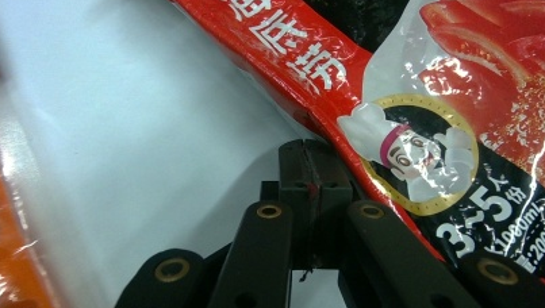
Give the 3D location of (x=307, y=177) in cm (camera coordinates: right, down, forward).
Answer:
(1.0, 0.6, 7.9)

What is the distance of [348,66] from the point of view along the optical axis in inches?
3.47

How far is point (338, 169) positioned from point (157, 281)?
0.172ft

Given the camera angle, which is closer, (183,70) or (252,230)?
(252,230)

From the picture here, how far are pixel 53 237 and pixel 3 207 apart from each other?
21 millimetres

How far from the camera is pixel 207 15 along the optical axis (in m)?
0.095

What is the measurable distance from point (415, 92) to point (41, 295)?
0.453ft

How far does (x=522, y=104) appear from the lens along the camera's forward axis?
83 mm

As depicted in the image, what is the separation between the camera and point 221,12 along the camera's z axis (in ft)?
0.311

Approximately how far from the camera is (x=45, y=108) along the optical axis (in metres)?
0.120

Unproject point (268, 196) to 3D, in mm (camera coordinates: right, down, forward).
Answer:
(-1, 12, 86)

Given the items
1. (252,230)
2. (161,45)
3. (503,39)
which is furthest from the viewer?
(161,45)

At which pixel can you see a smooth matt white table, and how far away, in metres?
[157, 129], 0.119 metres

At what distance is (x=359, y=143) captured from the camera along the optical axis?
84 mm

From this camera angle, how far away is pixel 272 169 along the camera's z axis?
0.116 meters

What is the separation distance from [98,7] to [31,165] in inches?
2.97

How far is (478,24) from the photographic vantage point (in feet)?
0.289
